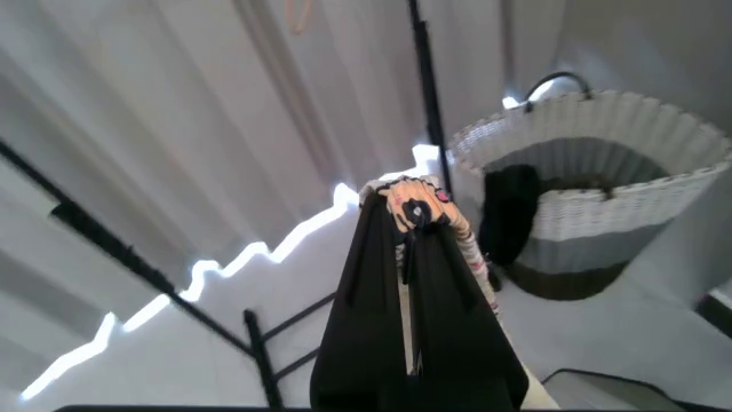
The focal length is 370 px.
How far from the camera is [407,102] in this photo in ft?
4.474

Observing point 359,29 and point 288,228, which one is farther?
point 288,228

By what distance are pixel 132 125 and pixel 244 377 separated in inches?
31.69

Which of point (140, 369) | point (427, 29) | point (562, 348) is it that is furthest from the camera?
point (140, 369)

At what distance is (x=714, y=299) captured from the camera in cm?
86.6

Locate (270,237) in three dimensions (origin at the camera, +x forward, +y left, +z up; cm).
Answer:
(145.5, 34.4, -11.6)

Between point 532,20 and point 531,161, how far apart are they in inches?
27.81

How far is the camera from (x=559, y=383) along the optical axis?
680 mm

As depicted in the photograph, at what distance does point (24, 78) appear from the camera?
0.874 m

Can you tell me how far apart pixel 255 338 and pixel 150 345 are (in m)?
0.419

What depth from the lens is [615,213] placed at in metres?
0.731

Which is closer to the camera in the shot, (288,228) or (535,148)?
(535,148)

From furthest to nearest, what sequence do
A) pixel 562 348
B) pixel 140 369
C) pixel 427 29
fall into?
pixel 140 369 → pixel 562 348 → pixel 427 29

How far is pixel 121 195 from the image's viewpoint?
1136 mm

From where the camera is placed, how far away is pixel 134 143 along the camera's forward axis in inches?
41.56

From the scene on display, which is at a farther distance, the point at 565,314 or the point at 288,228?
the point at 288,228

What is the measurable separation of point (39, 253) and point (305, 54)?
100.3 centimetres

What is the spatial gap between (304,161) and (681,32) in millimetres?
1290

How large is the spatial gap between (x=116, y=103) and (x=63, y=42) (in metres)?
0.166

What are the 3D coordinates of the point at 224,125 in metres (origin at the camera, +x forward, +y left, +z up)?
(1.130, 0.405, 0.249)

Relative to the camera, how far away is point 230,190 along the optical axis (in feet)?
4.201

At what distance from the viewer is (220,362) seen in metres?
1.198

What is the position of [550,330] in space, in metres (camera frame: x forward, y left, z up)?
(0.993, -0.515, -0.329)
